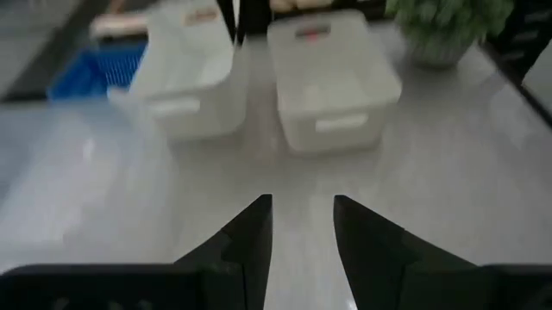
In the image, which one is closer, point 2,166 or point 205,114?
point 205,114

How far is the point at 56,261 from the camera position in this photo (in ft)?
1.022

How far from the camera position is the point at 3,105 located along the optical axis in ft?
1.579

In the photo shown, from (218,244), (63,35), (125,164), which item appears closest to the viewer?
(218,244)

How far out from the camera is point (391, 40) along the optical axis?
1.590 feet

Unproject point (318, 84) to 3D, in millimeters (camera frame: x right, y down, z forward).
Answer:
(62, -113, 433)

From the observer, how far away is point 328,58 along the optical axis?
0.447 metres

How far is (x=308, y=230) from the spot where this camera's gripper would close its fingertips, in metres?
0.202

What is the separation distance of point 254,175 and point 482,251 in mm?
252

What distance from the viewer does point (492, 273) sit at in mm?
37

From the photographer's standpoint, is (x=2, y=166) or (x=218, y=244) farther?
(x=2, y=166)

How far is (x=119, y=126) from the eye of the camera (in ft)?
1.412

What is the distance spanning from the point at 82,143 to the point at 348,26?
0.436m

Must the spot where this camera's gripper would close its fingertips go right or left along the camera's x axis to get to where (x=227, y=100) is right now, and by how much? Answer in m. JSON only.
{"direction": "left", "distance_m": 0.067}

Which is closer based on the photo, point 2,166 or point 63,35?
point 2,166

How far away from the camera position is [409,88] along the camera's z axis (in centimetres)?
40.9

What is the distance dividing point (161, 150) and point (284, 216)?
203mm

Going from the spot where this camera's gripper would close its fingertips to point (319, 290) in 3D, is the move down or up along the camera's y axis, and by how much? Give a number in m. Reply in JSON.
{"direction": "down", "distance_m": 0.108}

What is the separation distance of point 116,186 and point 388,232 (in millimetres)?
379

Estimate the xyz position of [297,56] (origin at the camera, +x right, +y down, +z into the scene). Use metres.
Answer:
(0.029, -0.159, 0.438)

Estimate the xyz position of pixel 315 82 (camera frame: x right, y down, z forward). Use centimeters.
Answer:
(5.8, -11.9, 43.8)

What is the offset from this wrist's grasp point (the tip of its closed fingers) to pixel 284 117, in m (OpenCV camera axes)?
(-0.004, -0.063, 0.194)

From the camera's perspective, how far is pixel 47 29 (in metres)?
2.618

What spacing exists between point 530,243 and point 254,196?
0.929 feet

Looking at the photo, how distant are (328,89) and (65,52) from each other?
2771 mm

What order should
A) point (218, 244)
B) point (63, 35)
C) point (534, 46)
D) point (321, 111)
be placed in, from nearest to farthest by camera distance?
point (218, 244)
point (321, 111)
point (534, 46)
point (63, 35)

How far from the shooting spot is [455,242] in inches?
10.86
